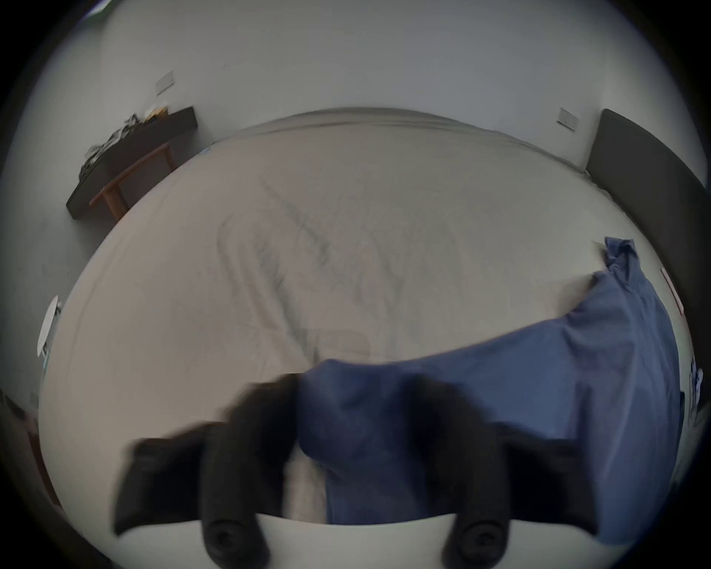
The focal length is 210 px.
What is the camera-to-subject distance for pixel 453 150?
368mm

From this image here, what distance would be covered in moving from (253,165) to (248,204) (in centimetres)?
17.1

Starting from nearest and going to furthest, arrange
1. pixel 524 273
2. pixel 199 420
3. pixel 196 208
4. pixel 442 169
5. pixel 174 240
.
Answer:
pixel 199 420
pixel 524 273
pixel 174 240
pixel 196 208
pixel 442 169

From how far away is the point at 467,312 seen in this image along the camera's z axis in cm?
13.6

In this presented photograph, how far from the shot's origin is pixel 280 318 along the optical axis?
0.137 metres

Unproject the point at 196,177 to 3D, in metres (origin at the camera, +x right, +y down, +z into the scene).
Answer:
(-0.373, -0.251, 0.355)

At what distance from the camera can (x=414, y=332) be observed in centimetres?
12.9

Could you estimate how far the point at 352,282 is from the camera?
0.154 m

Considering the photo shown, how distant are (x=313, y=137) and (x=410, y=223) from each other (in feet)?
1.384

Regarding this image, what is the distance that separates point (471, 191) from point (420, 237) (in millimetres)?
146

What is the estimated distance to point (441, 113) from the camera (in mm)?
693

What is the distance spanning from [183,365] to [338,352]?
0.384 ft

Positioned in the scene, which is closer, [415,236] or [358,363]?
[358,363]

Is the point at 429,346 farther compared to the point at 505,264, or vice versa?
the point at 505,264

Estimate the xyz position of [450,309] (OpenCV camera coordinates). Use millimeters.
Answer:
(66, 17, 138)

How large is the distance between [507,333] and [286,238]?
20.1cm

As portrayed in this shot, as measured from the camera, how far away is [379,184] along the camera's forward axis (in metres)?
0.250

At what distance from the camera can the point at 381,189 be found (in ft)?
0.790

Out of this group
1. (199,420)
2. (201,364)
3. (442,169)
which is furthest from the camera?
(442,169)

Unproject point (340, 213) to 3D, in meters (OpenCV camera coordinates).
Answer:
(-0.016, -0.074, 0.209)

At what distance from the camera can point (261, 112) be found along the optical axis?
721 millimetres

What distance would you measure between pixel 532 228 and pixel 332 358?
0.278 m

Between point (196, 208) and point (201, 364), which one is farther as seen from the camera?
point (196, 208)
